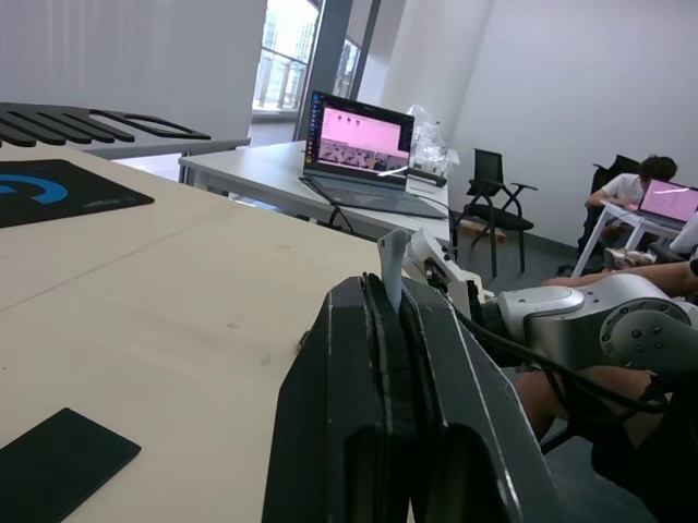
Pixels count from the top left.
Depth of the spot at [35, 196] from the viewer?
20.7 in.
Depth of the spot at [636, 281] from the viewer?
12.0 in.
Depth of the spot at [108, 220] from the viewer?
20.3 in.
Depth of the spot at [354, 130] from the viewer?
53.3 in.
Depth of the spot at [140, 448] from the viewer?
9.3 in.
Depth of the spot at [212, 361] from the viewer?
12.7 in.
